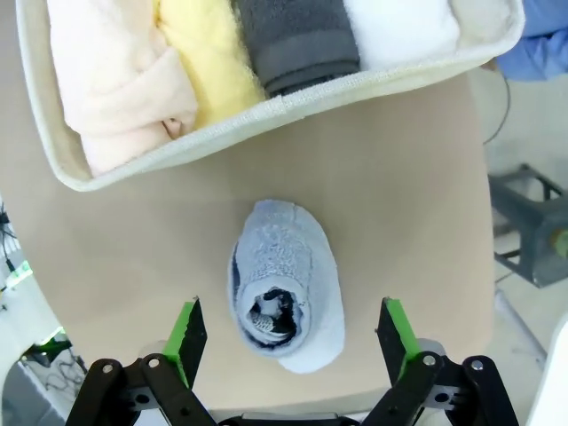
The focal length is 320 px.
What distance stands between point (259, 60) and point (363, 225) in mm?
175

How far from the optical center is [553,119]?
1003 millimetres

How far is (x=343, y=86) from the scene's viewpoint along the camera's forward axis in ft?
0.422

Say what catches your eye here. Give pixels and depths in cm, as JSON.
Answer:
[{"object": "yellow roll", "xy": [209, 58], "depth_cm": 19.0}, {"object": "pink roll", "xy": [111, 80], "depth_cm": 14.2}]

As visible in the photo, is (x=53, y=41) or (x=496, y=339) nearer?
(x=53, y=41)

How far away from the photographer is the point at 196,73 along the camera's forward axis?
189mm

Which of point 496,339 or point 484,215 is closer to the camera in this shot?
point 484,215

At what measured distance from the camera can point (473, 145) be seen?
259 mm

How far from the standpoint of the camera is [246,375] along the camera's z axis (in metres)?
0.376

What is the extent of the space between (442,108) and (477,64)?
5.19 inches

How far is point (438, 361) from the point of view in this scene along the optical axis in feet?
0.289

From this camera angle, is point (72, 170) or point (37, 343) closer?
point (72, 170)

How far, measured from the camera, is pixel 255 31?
0.184 meters

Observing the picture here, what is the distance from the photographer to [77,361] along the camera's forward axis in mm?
1945

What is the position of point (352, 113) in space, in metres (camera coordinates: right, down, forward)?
(0.059, -0.092, 0.264)

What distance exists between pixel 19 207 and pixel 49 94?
29.2cm

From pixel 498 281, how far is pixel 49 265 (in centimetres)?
165.6

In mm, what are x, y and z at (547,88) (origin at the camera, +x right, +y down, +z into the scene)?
(1122, -563, 961)
